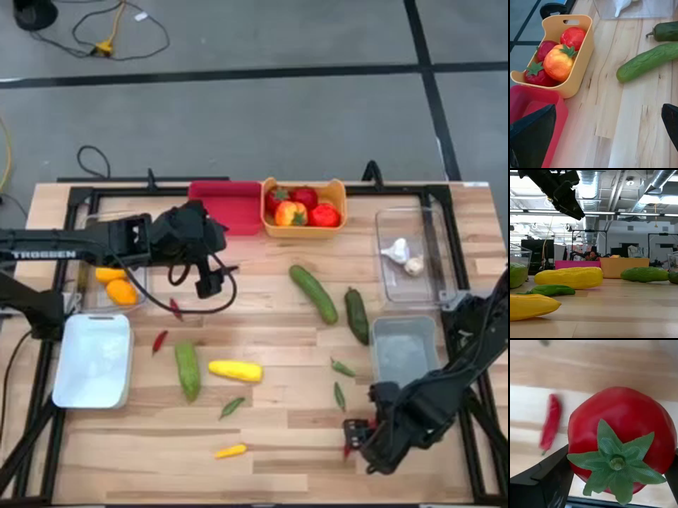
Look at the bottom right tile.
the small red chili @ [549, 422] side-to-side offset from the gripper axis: 5.9cm to the left
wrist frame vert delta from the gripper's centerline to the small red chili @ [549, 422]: 1.0cm up
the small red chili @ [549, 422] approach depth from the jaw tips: 3.1cm
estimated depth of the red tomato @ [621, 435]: 7.3cm
